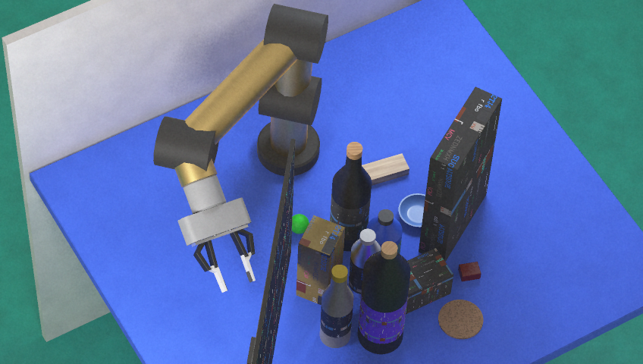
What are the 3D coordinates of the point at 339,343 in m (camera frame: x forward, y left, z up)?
(4.366, -0.034, -0.311)

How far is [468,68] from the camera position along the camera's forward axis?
477.0 cm

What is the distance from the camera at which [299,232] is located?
14.768ft

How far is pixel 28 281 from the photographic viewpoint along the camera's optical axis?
522.9 cm

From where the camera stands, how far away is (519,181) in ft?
15.129

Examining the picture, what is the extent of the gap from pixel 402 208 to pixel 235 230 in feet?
1.261

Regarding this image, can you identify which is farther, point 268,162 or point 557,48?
point 557,48

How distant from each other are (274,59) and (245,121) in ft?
1.220

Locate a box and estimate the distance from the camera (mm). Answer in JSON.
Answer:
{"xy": [459, 173], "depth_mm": 4254}

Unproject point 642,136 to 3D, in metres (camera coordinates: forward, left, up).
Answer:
(5.519, -0.780, 0.111)

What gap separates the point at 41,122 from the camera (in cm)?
448.3

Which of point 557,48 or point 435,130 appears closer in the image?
point 435,130

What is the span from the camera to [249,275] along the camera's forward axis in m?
4.352

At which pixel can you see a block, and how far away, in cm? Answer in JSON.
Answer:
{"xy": [387, 169], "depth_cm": 459.2}

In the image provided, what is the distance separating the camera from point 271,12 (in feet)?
14.201

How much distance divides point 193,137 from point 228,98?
0.330ft

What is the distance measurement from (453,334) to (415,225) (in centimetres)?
25.2

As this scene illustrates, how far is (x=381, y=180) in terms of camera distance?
4.592m

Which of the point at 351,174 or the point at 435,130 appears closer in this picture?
the point at 351,174
